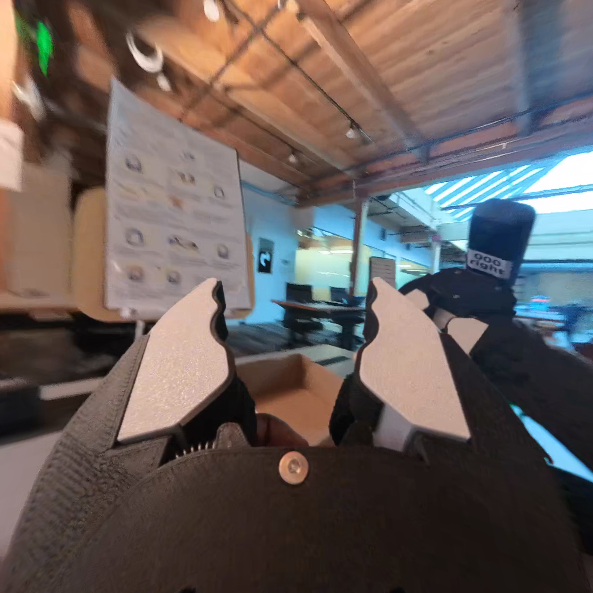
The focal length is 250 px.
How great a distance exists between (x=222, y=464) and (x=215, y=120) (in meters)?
5.04

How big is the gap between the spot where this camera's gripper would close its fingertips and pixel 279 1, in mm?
2713

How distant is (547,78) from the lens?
269.8 cm

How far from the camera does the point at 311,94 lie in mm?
3263

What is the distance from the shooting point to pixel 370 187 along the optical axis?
194.46 inches

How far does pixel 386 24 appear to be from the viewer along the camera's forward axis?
234.6cm

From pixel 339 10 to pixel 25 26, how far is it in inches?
110.91

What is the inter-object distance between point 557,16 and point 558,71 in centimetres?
71.9

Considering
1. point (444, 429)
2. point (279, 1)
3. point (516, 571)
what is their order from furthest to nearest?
point (279, 1) > point (444, 429) > point (516, 571)

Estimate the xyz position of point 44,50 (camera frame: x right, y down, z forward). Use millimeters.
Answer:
(-2341, -2287, 2310)

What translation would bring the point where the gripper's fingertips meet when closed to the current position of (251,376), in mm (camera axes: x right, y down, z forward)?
(-62, 121, 201)

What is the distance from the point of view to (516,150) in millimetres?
3392

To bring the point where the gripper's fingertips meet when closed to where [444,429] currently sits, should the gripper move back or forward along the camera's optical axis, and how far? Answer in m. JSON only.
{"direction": "back", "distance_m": 0.084}

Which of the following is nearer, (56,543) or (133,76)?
(56,543)

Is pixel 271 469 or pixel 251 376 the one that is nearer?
pixel 271 469

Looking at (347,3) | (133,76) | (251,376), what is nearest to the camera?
(251,376)

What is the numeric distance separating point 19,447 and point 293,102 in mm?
4260

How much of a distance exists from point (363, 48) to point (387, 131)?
147.2 cm

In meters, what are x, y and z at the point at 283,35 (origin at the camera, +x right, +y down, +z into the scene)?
(-0.137, -2.657, 2.531)

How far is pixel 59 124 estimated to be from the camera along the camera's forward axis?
4.40 metres

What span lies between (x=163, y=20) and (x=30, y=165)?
15.667 feet

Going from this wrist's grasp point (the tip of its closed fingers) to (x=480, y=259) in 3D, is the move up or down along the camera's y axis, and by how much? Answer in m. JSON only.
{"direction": "up", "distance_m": 0.028}

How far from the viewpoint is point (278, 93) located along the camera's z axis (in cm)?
329.6

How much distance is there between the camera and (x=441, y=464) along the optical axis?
5.3 cm

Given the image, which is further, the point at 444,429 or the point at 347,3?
the point at 347,3

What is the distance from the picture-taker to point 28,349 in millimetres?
2688

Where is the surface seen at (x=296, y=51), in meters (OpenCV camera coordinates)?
(-0.002, -2.651, 2.692)
